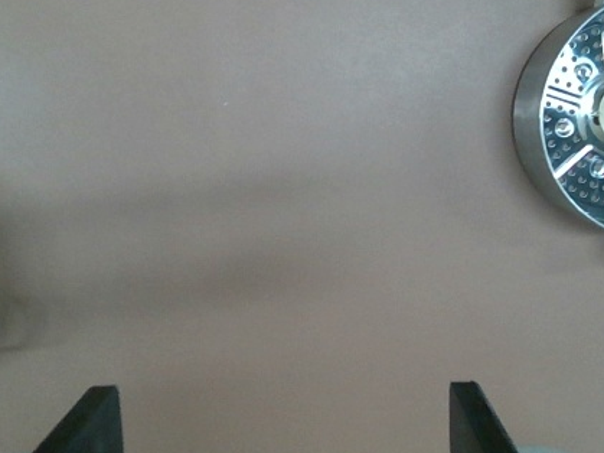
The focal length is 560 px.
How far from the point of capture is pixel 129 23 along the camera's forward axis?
57.6 cm

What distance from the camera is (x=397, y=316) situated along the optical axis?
2.065 ft

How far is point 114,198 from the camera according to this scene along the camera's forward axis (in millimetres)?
616

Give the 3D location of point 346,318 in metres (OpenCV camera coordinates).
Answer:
(0.051, 0.102, 0.632)

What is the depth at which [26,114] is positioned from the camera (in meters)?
0.60

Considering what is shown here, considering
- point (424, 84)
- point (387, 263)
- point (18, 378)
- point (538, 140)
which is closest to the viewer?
point (538, 140)

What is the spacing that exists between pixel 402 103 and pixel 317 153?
10.5 cm

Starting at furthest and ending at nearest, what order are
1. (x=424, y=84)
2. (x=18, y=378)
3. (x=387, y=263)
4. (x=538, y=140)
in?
(x=18, y=378)
(x=387, y=263)
(x=424, y=84)
(x=538, y=140)

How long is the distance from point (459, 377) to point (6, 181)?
54.9cm

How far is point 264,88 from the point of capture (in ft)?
1.92

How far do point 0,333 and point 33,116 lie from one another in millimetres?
252

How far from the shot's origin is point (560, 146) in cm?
58.2

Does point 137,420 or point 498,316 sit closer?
point 498,316

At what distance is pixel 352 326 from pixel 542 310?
0.21 meters

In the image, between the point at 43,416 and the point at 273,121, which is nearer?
the point at 273,121

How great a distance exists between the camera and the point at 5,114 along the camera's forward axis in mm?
602

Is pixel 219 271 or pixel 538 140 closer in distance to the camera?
pixel 538 140

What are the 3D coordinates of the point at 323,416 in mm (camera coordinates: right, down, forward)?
(26, 218, 658)

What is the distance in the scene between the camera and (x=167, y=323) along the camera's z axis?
0.64 metres

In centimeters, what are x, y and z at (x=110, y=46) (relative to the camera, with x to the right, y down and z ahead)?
(-20.1, -18.9, 58.2)

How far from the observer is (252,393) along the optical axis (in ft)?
2.15

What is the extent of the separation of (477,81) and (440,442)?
0.41m

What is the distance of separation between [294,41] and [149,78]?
15.9 centimetres
